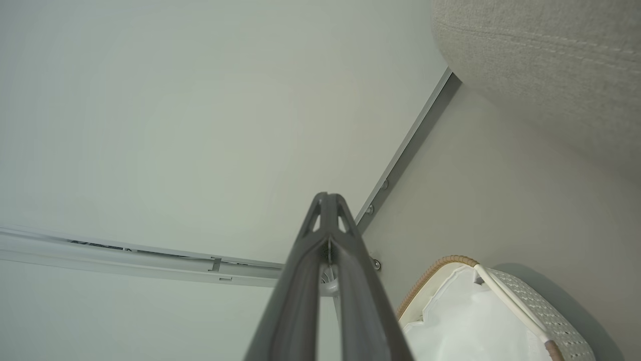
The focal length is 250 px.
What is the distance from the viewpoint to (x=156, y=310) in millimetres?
603

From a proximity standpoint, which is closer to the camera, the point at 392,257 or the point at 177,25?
the point at 177,25

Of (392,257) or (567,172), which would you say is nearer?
(567,172)

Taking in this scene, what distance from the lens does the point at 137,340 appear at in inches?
21.25

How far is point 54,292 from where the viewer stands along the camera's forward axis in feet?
1.776

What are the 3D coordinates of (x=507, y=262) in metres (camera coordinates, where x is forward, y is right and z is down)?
(0.436, 0.340, 0.150)

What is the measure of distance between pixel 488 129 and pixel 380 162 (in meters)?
0.273

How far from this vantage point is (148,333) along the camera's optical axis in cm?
55.7

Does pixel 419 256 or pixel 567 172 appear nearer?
pixel 567 172

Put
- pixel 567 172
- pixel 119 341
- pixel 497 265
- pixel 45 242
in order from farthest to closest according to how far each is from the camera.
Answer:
pixel 45 242, pixel 119 341, pixel 497 265, pixel 567 172

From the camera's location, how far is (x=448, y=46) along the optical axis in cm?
27.9

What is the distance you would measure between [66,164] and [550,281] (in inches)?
39.59

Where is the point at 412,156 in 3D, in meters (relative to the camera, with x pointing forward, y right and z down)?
(0.754, 0.284, -0.072)

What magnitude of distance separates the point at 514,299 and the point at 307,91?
1.726 ft

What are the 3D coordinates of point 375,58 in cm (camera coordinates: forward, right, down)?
(55.1, 12.6, -27.4)

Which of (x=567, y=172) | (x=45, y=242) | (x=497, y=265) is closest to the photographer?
(x=567, y=172)

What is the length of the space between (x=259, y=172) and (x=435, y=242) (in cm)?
48.7

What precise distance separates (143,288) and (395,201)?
75.0 centimetres

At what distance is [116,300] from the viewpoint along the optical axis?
1.919 feet

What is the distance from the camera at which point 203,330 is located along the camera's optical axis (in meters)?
0.607

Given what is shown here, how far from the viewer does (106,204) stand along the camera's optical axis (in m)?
0.643

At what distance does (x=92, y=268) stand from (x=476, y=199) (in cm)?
95.8

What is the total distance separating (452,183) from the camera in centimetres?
59.0
